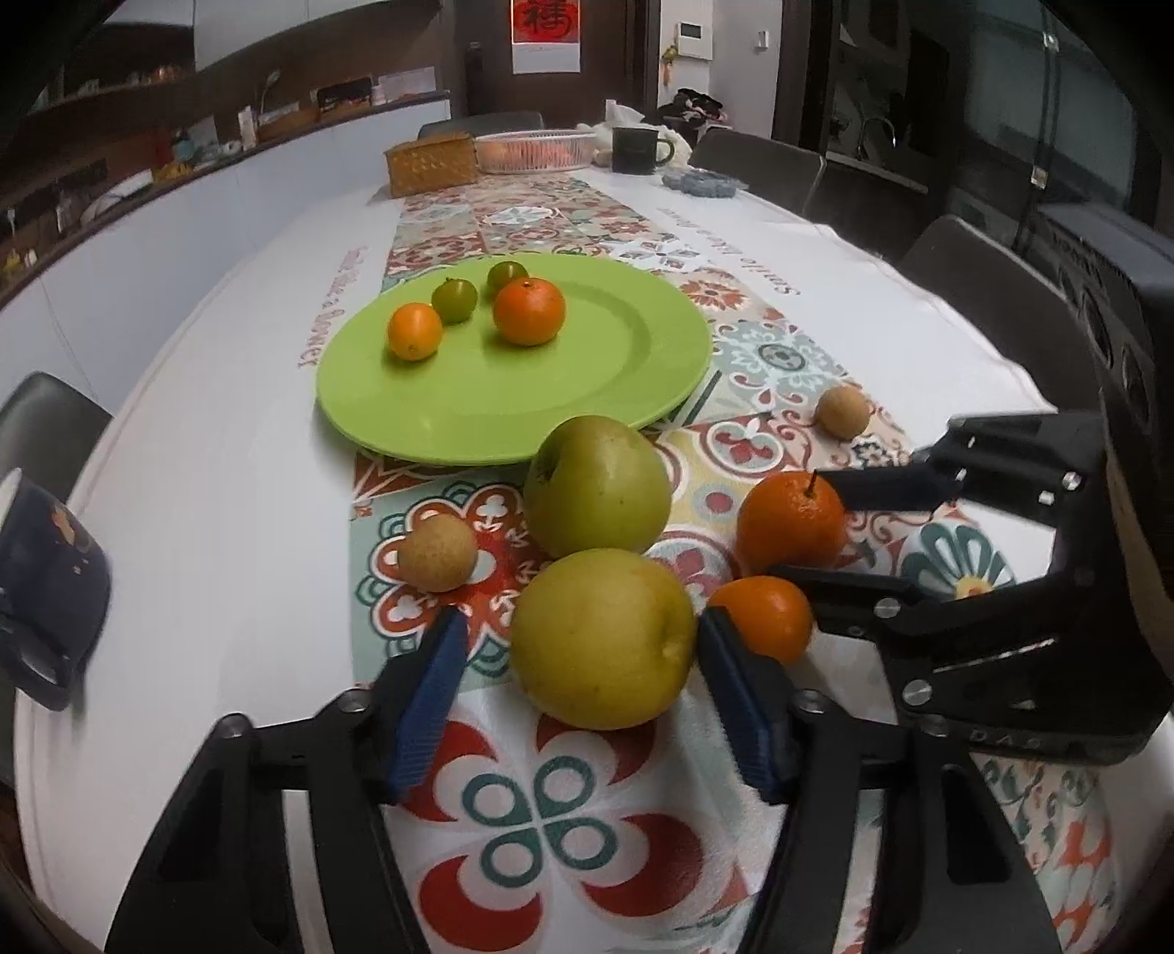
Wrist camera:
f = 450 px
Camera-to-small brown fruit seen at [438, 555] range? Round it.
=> 14 centimeters
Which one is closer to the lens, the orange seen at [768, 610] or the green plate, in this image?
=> the orange
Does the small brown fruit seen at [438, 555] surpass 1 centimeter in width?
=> yes
